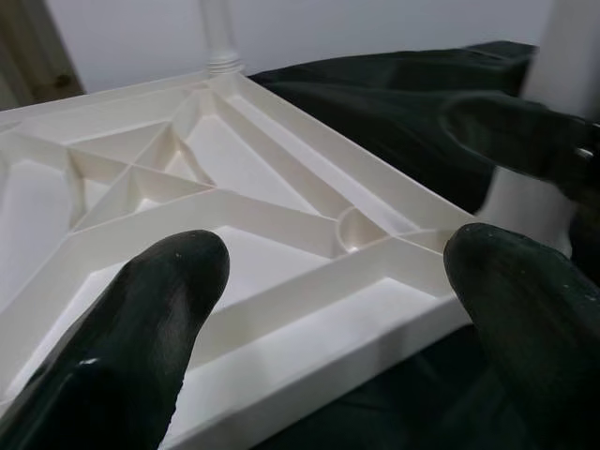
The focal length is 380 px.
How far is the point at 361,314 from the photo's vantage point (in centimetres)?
20.7

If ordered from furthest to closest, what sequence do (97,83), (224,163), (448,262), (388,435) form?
1. (97,83)
2. (224,163)
3. (388,435)
4. (448,262)

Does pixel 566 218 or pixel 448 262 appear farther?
pixel 566 218

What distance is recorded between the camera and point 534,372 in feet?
0.224

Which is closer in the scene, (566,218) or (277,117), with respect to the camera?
(566,218)

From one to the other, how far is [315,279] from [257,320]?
0.037m

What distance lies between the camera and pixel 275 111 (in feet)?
1.451

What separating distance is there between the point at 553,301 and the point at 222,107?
46.6cm

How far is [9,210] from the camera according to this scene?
29.5 centimetres

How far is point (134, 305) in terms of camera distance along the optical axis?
0.064 m

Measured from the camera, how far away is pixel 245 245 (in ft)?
0.870

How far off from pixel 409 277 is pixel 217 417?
0.129m

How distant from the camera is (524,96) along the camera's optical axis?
0.167m

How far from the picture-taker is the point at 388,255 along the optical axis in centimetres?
22.0

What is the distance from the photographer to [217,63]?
1.752 feet

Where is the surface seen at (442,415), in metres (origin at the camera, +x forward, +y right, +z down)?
(0.176, 0.065, 0.089)

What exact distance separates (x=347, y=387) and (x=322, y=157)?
23.0 cm

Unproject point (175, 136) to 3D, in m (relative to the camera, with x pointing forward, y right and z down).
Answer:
(0.392, -0.131, -0.091)

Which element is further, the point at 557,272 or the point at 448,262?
the point at 448,262

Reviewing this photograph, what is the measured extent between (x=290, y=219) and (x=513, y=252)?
19.2cm

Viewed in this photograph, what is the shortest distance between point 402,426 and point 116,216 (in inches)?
9.29

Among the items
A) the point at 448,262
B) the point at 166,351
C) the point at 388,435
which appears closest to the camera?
the point at 166,351

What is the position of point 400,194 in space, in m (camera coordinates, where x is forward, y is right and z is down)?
(0.278, 0.071, -0.022)
